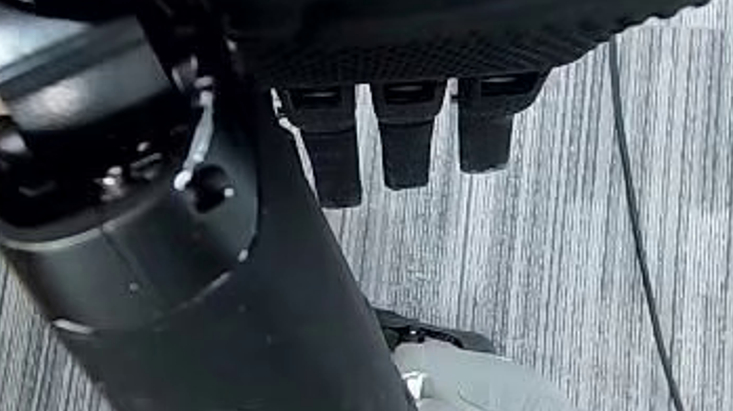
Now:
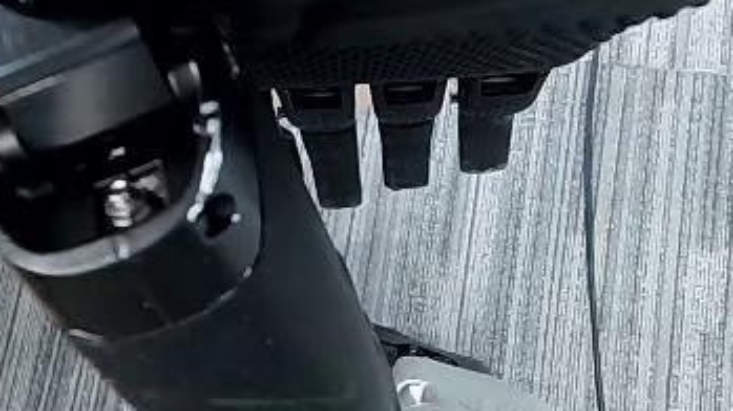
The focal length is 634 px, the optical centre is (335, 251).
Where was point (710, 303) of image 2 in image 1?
[712, 265]
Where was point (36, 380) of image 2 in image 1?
[28, 374]
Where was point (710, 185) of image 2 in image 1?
[710, 145]
